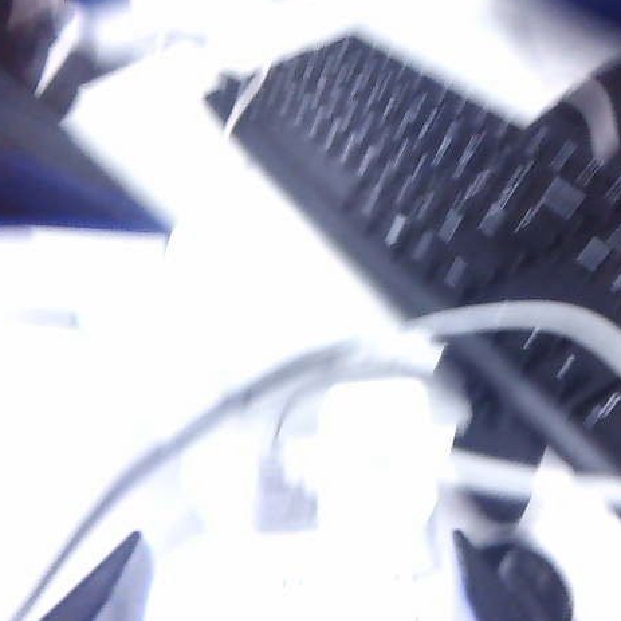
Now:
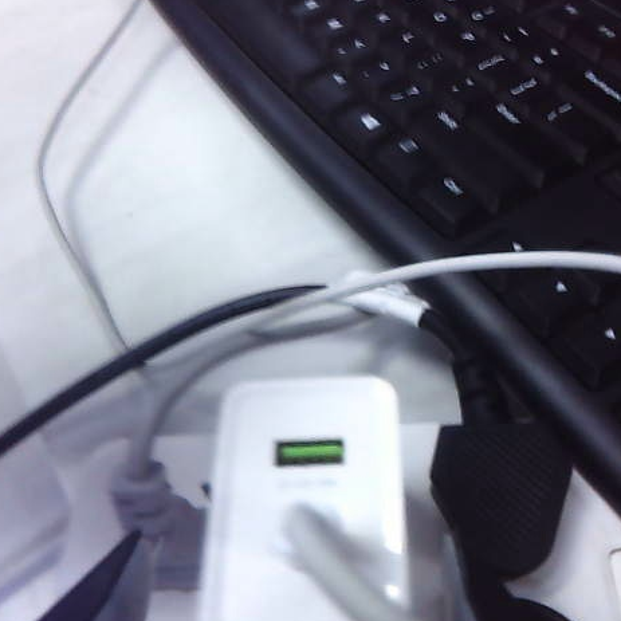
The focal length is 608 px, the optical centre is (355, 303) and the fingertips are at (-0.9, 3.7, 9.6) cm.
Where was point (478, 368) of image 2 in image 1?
[479, 390]
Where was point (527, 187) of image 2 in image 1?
[512, 263]
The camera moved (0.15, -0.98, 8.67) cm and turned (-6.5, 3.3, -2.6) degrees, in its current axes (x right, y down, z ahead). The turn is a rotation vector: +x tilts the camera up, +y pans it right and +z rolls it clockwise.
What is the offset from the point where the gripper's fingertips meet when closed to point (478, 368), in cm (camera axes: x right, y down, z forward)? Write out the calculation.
In image 1: (479, 390)
Lens distortion: small
With the camera's turn undone = (479, 390) rotated by (6.5, -3.3, 2.6) degrees = (439, 325)
Disparity in y = 325 - 368 = -43 px
Pixels from centre = 325 - 303 = 22 px
Depth = (focal length * move down - pixels from centre * move ahead) / disparity = (608 * (-0.98) - 22 * 8.67) / (-43) = (-595.84 - 190.74) / (-43) = -786.58 / (-43) = 18.3 cm
Right of the camera = (x - centre x) * depth / focal length = (478 - 355) * 18.3 / 608 = 3.7 cm
Down from the camera = (y - centre y) * depth / focal length = (368 - 303) * 18.3 / 608 = 2.0 cm
Offset = (right, down, depth) - fingertips = (3.7, 2.0, 18.3) - (-0.9, 3.7, 9.6) = (4.6, -1.7, 8.7) cm
Is that point where the fingertips would close? no
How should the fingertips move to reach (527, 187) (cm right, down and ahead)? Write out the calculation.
In image 1: (512, 263)
Lens distortion: small
With the camera's turn undone = (512, 263) rotated by (6.5, -3.3, 2.6) degrees = (480, 200)
Disparity in x = 480 - 527 = -47 px
Pixels from centre = 480 - 355 = 125 px
Depth = (focal length * move right - pixels from centre * move ahead) / disparity = (608 * 0.15 - 125 * 8.67) / (-47) = (91.2 - 1083.75) / (-47) = -992.55 / (-47) = 21.1 cm
Right of the camera = (x - centre x) * depth / focal length = (527 - 355) * 21.1 / 608 = 6.0 cm
Down from the camera = (y - centre y) * depth / focal length = (187 - 303) * 21.1 / 608 = -4.0 cm
Offset = (right, down, depth) - fingertips = (6.0, -4.0, 21.1) - (-0.9, 3.7, 9.6) = (6.9, -7.7, 11.5) cm
Is that point where the fingertips would close? no
